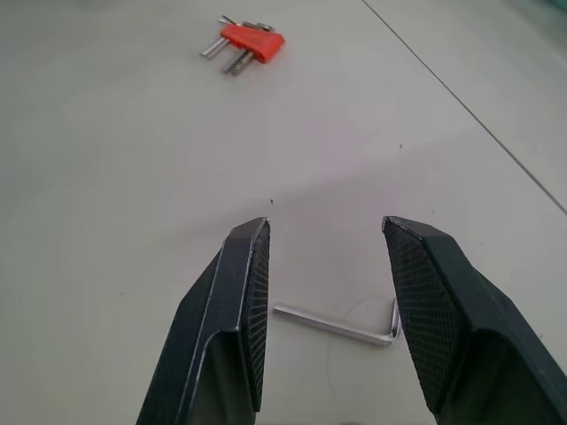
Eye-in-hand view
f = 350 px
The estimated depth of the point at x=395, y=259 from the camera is 9.5 centimetres.
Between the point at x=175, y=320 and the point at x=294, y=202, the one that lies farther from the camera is the point at x=294, y=202.
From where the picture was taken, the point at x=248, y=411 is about 6.9 centimetres away.
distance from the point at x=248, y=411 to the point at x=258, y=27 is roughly 30.7 centimetres
